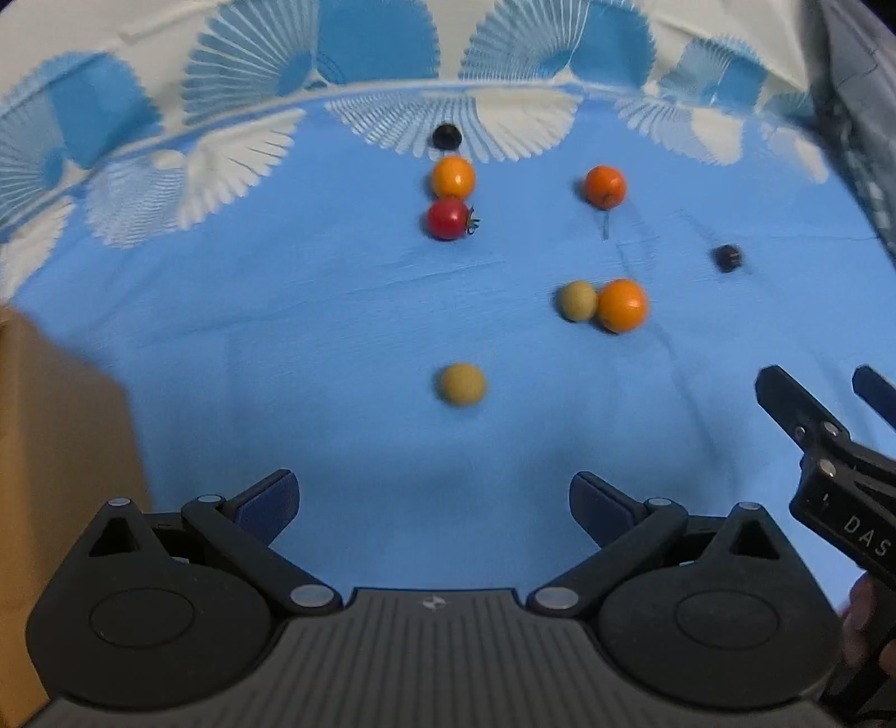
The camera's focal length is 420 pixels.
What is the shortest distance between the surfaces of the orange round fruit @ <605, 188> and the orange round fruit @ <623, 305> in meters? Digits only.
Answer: 0.091
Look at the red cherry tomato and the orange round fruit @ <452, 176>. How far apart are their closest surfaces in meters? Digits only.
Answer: 0.013
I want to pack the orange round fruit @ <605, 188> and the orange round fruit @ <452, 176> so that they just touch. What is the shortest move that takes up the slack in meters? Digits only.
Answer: 0.098
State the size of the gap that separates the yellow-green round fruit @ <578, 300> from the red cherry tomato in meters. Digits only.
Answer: 0.082
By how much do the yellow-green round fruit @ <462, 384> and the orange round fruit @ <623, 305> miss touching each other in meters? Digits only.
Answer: 0.098
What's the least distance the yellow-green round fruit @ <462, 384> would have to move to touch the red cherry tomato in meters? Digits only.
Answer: 0.103
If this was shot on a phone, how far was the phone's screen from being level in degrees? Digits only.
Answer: 22
